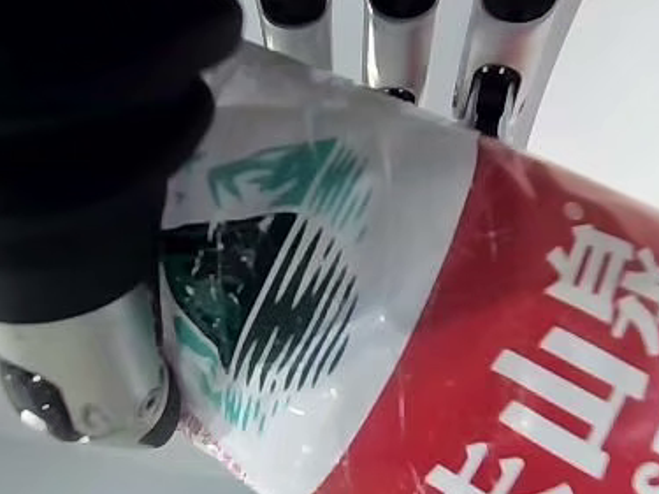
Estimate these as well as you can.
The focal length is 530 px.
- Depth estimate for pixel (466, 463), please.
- Pixel (466, 463) sits about 7.1 centimeters away.
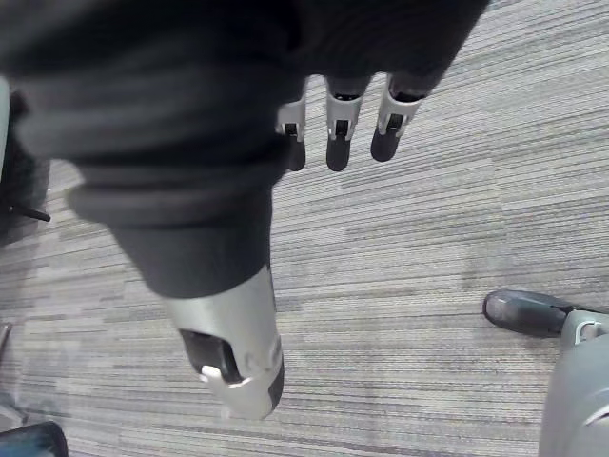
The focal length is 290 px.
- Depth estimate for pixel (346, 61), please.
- Pixel (346, 61) sits about 6.2 centimeters away.
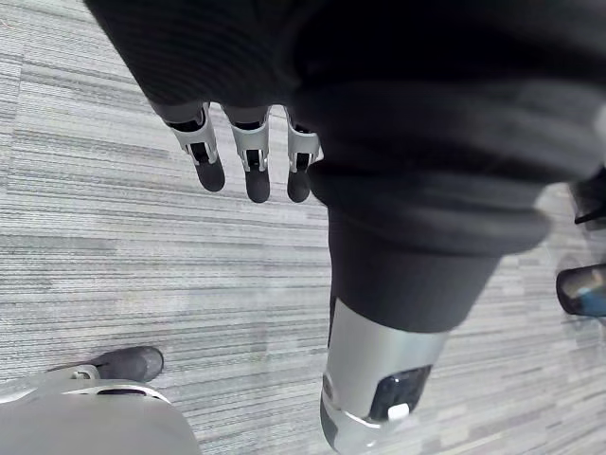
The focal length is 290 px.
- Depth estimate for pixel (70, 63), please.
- Pixel (70, 63) sits about 51.9 centimeters away.
